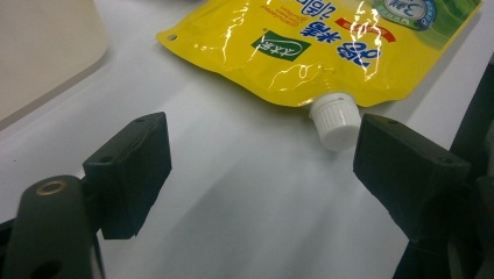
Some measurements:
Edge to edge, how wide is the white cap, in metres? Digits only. 0.019
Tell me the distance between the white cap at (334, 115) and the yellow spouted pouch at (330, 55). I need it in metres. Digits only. 0.051
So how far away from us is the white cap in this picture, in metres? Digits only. 0.112
